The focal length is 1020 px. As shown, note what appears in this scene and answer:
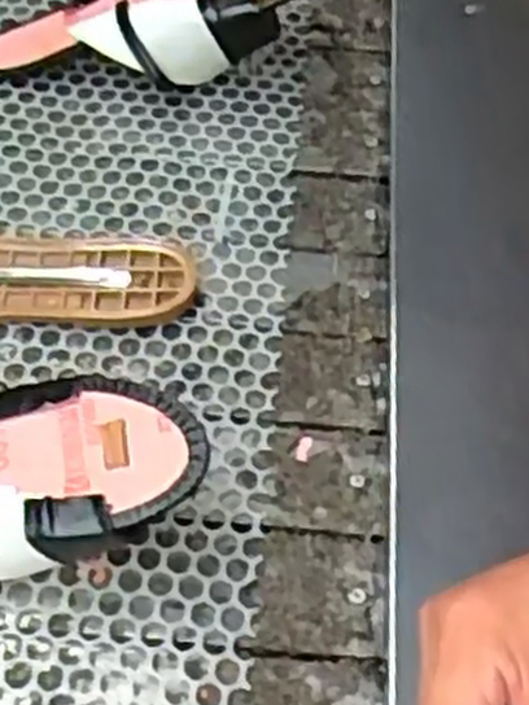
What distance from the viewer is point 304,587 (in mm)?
519

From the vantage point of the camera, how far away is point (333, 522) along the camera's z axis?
0.543 metres

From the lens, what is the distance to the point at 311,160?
70.0 centimetres

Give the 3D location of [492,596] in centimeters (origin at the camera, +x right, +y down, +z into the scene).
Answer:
(7.3, 7.8, 32.4)

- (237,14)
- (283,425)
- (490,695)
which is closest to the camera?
(490,695)

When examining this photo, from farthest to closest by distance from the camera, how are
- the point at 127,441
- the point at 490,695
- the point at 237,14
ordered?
the point at 237,14
the point at 127,441
the point at 490,695

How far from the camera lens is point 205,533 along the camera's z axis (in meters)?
0.534

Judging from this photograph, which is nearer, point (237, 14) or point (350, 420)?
point (350, 420)

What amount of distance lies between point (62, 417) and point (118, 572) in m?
0.084

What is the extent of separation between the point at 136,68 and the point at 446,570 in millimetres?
411

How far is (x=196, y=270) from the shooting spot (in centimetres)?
63.3

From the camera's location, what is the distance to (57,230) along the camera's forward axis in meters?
0.652

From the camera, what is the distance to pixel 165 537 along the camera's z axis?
529 mm

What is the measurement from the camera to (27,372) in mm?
594

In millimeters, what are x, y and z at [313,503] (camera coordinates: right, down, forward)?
(26, 82, 549)

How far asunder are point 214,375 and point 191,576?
0.125 m

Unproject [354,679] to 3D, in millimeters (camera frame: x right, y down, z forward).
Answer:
(44, 160, 494)

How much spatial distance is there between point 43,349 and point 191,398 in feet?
0.303

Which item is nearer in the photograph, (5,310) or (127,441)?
(127,441)

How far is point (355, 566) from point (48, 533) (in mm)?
160

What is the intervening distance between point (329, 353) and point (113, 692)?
23.1cm

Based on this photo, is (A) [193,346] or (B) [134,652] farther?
(A) [193,346]

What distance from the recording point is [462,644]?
31.6 cm
